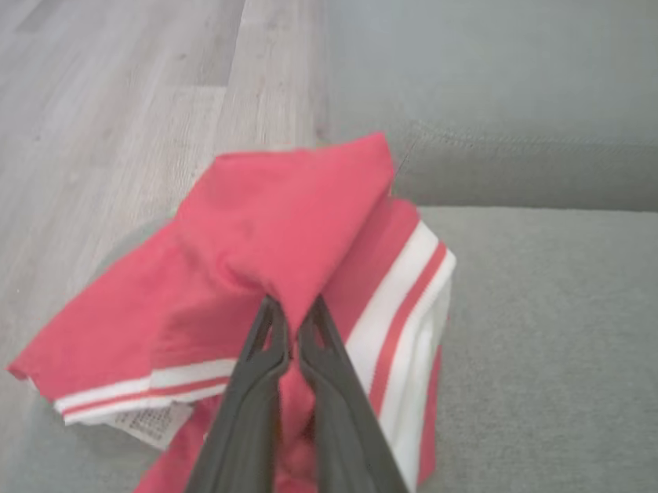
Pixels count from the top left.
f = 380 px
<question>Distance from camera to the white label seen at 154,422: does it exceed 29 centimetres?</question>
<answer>No</answer>
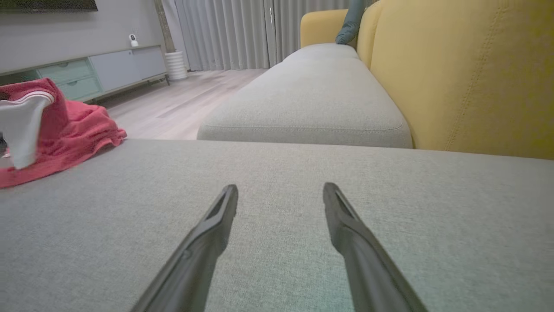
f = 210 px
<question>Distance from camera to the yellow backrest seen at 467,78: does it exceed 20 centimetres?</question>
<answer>Yes</answer>
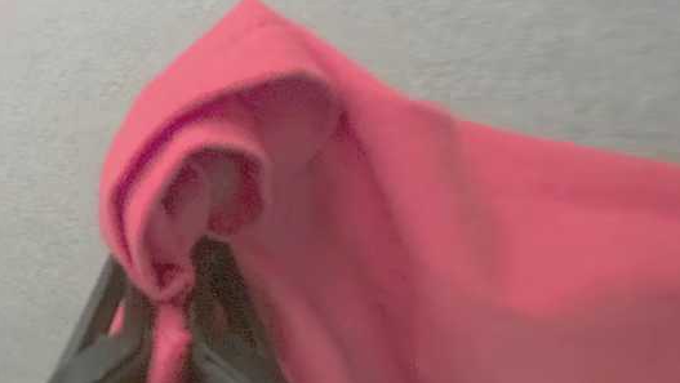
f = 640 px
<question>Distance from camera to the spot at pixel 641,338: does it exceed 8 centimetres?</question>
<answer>Yes</answer>
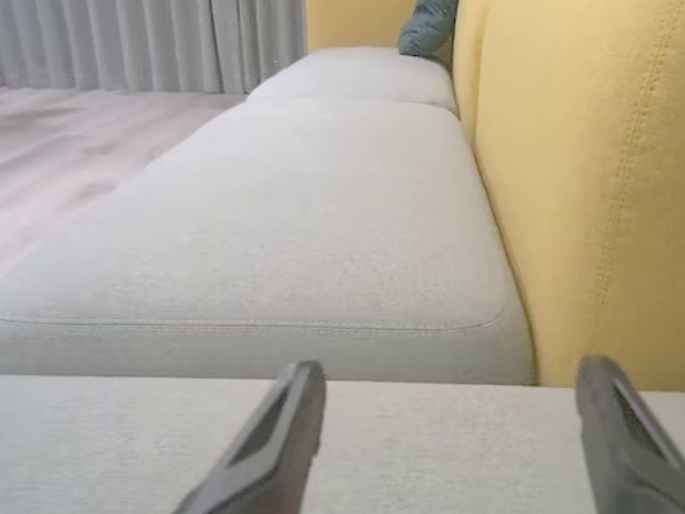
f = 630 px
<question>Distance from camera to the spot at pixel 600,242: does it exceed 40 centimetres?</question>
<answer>Yes</answer>
